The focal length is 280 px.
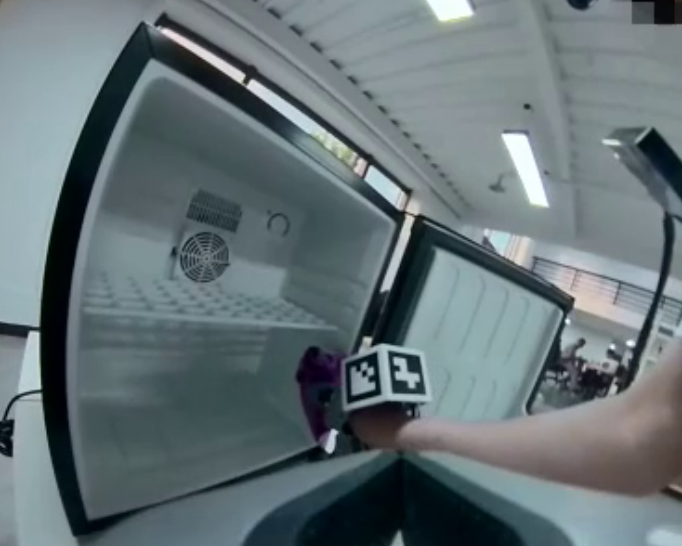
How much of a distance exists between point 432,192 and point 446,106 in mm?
1636

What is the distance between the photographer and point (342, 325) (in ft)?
1.490

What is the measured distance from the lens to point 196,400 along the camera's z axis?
44.6cm

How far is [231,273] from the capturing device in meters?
0.469

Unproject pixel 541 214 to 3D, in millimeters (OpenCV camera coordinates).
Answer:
(2681, -897, 3251)

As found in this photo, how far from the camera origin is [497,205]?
371.6cm

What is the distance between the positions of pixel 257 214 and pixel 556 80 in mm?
1941

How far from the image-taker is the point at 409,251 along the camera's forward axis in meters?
0.409

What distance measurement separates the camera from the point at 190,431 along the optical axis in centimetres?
36.0

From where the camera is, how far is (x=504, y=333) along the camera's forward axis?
1.437ft

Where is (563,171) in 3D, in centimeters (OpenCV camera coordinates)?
(195.5, -100.7, 203.8)

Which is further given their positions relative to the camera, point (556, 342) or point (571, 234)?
point (571, 234)

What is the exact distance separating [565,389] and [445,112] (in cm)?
386.7

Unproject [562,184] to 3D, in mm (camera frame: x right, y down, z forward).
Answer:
(2236, -1016, 2365)

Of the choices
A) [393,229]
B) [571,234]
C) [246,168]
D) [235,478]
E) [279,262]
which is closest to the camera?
[235,478]

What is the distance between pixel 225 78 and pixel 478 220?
440.6 centimetres

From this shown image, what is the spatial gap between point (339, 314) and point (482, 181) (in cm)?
359.2

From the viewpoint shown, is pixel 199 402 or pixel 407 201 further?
pixel 407 201

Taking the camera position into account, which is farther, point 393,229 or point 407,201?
point 407,201

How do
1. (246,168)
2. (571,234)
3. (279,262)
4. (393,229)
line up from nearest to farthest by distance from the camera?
1. (246,168)
2. (393,229)
3. (279,262)
4. (571,234)

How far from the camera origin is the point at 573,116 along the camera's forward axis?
1.570 metres

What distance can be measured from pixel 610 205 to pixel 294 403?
3.504 meters

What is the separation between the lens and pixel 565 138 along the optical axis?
166.5cm
